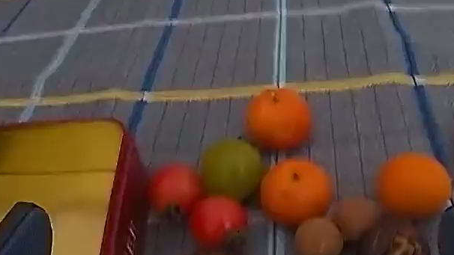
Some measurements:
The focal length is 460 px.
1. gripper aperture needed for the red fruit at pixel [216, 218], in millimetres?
~30 millimetres
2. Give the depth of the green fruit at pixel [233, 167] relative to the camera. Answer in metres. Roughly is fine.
~0.25 metres
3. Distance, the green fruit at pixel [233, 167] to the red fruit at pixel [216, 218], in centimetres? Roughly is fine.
~3 centimetres
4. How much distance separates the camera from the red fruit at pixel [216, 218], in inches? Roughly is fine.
~9 inches
